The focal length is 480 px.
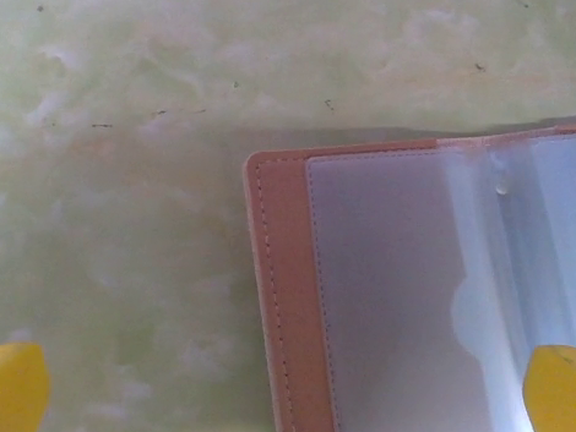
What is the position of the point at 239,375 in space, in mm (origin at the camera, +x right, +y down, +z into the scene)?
(-13, 44, 135)

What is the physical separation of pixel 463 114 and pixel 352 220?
0.171ft

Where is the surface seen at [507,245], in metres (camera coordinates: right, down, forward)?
(0.067, 0.009, 0.148)

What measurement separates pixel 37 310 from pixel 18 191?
3.3cm

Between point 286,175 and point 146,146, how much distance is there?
41 mm

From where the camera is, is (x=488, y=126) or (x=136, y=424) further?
(x=488, y=126)

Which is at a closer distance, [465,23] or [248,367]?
[248,367]

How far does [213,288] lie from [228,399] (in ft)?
0.099

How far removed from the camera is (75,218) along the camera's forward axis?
0.434 feet

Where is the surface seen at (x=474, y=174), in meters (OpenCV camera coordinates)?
(0.058, -0.013, 0.150)

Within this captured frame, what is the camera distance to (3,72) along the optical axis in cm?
13.3

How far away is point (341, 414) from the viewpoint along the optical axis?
0.445ft

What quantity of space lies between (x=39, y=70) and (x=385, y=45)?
10.5 cm

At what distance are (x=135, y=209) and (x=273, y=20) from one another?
0.237 feet

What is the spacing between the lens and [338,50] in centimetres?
15.0

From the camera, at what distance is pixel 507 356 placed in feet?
0.471

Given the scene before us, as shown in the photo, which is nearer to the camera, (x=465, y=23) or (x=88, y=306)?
(x=88, y=306)

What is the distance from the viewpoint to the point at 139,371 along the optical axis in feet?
0.429

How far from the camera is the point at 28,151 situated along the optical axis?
132 millimetres

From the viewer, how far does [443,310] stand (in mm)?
143

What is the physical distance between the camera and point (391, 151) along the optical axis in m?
0.147
